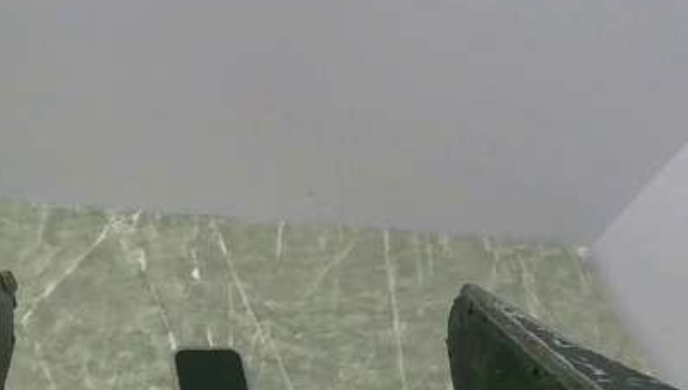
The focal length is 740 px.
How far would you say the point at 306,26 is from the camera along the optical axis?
0.731 meters

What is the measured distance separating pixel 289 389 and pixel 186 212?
9.73 inches

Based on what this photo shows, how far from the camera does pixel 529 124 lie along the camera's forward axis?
0.928 metres

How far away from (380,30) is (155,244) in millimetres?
331

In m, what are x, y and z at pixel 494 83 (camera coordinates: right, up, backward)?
(0.167, 0.125, -0.860)

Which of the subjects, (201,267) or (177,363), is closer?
(177,363)

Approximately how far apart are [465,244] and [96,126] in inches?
20.80

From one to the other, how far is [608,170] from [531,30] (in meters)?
0.307

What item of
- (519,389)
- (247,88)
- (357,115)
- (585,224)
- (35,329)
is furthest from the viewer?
(585,224)

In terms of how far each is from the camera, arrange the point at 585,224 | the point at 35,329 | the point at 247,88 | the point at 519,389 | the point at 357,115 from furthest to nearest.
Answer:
the point at 585,224, the point at 357,115, the point at 247,88, the point at 35,329, the point at 519,389

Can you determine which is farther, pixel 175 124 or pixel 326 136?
pixel 326 136

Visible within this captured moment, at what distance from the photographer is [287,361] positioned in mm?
766

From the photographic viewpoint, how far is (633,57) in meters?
0.893

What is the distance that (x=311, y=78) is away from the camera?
0.780 meters

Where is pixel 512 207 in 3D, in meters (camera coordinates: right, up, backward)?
(0.225, -0.017, -1.037)

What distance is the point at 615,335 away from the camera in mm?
1031

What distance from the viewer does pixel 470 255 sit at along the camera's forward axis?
1021 millimetres

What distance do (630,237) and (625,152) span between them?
0.494 ft

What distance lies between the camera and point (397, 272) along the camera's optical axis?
936 mm

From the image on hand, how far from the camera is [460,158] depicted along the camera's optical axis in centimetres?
93.7

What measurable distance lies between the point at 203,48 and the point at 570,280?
639 millimetres

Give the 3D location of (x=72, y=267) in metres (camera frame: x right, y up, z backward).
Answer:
(-0.278, -0.074, -0.734)
